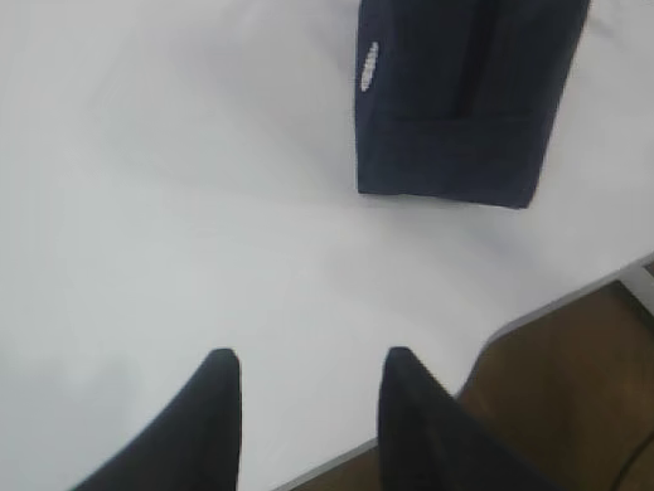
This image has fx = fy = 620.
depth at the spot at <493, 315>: 428 millimetres
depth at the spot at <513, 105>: 394 millimetres
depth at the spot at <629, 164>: 497 millimetres
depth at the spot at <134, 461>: 79 millimetres
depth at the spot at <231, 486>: 107 millimetres
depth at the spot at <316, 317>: 431 millimetres
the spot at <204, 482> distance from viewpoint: 83 millimetres
